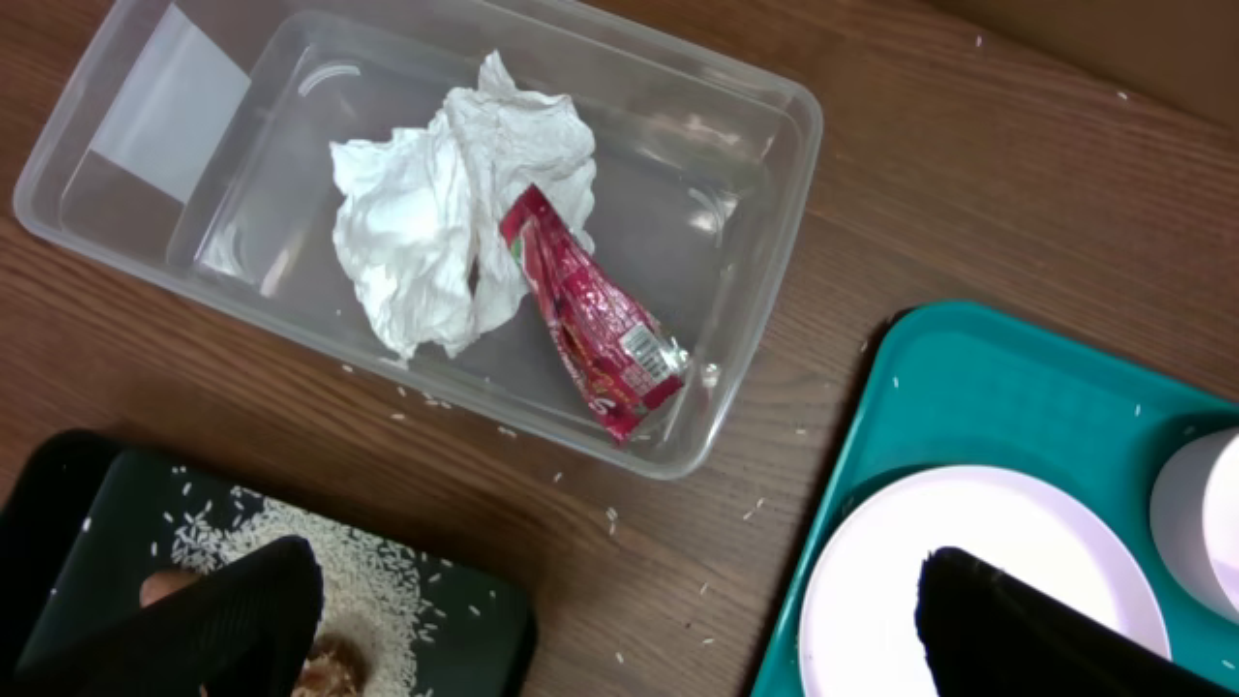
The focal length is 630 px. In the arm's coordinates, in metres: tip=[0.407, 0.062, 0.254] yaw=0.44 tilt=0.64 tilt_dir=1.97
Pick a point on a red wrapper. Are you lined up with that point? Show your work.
Red wrapper: pixel (626, 361)
Spot straight below the gripper: (607, 498)
Gap right in the image ~ 0.009 m
Gap up in the image ~ 0.074 m
Image right, in the arm's axes = (cos(yaw), sin(yaw)) = (cos(0.44), sin(0.44)) = (0.905, 0.426)
Image up, in the arm's axes = (-sin(yaw), cos(yaw)) = (-0.426, 0.905)
Move = gap right * image right + gap up * image up = 0.009 * (0.905, 0.426) + 0.074 * (-0.426, 0.905) = (-0.023, 0.071) m
New position = tip + move = (0.407, 0.062) + (-0.023, 0.071) = (0.384, 0.133) m
Distance to move = sqrt((-0.023)**2 + 0.071**2) = 0.075 m
Lined up (within 0.02 m)? 0.075 >= 0.02, so no
